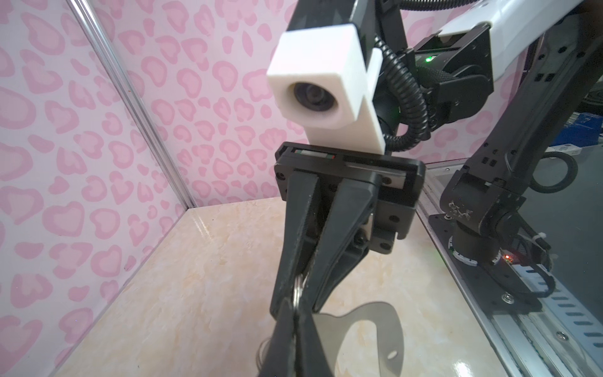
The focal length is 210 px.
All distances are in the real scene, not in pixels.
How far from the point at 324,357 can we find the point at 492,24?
0.26 meters

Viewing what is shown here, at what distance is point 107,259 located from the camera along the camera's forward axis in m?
0.52

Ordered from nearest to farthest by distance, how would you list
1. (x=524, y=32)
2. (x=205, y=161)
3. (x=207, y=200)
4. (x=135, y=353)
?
(x=524, y=32) → (x=135, y=353) → (x=205, y=161) → (x=207, y=200)

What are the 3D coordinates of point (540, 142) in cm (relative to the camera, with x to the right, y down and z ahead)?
(30.1, -5.2, 25.7)

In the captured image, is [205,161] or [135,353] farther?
[205,161]

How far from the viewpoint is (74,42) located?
1.658 ft

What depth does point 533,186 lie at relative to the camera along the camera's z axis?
276mm

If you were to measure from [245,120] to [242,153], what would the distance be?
0.10 metres

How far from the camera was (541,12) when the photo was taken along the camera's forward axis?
0.18 m

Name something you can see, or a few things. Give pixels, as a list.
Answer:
- wire ring [296,292]

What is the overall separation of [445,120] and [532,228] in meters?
0.35

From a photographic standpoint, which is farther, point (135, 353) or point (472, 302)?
point (135, 353)

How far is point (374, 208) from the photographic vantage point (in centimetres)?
13.0

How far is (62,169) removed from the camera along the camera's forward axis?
0.46 metres

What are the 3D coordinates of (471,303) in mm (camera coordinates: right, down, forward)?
(270, 162, 318)

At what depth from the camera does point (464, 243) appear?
34.6 centimetres

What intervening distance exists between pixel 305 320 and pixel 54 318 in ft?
2.01

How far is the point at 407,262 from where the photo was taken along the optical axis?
39.6cm
